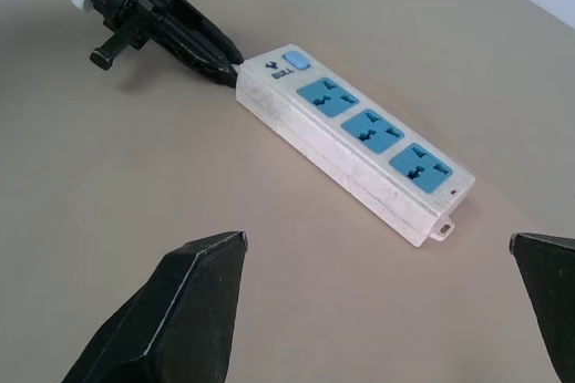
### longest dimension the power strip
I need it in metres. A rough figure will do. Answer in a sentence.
The maximum extent of the power strip is roughly 0.18 m.

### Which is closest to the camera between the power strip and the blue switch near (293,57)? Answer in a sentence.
Comparing the power strip and the blue switch near (293,57), the smaller distance from the camera belongs to the power strip.

